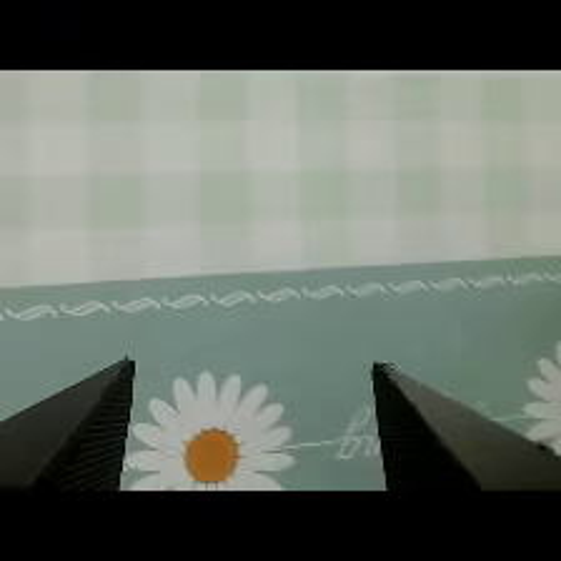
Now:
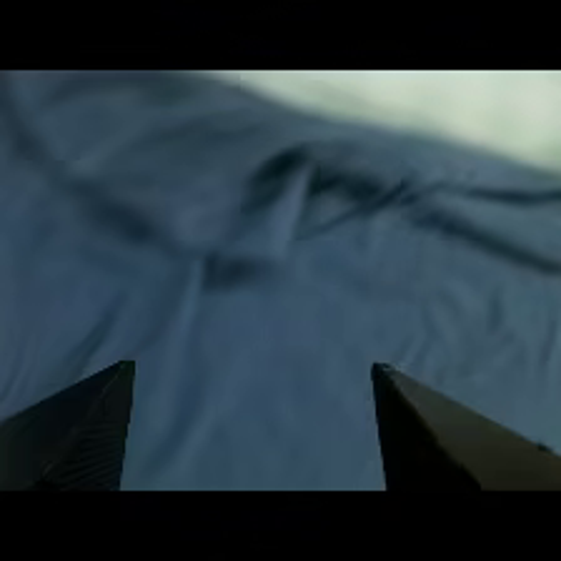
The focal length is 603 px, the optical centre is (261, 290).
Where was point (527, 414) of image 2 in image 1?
out of view
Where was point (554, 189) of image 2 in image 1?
out of view
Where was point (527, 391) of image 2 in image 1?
out of view
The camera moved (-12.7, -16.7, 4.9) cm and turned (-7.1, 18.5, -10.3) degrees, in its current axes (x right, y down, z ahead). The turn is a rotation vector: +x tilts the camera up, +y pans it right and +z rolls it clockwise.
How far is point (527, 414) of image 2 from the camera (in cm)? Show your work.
Match in image 1: out of view, so can't triangulate
Depth by eye ≈ 52.1 cm
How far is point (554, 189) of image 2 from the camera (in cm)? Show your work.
Match in image 1: out of view, so can't triangulate
Depth by eye ≈ 51.6 cm
